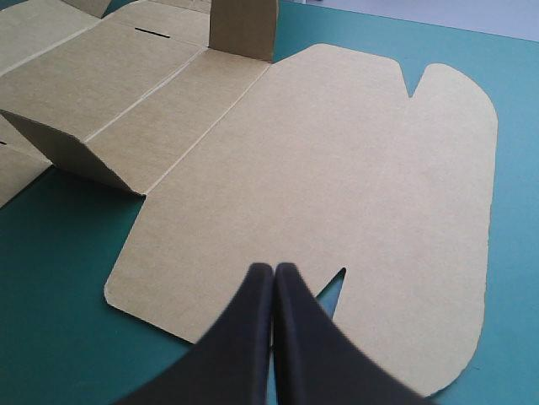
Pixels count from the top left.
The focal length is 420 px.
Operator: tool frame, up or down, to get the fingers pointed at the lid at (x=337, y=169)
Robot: down
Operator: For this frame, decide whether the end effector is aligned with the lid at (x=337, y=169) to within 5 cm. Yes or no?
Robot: no
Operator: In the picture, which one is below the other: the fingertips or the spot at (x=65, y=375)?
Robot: the spot at (x=65, y=375)
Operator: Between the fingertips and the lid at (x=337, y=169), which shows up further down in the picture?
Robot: the fingertips
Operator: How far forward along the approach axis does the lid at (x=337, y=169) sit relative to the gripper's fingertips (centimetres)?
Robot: 27.6
